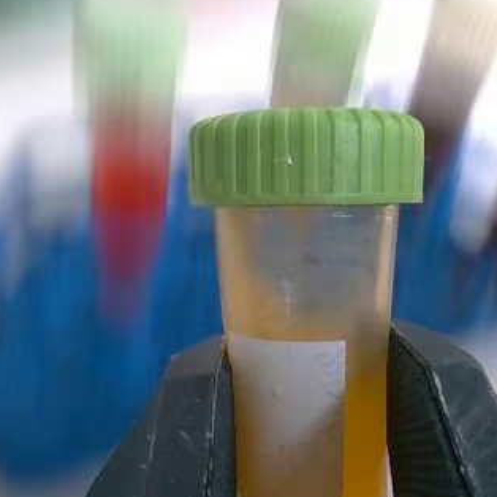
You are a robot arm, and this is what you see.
How much is the width of the green cap @ (276, 157)? [cm] Digits only. -> 1.2
Roughly how long would you say the green cap @ (276, 157) is? [cm] Digits only. -> 3.1
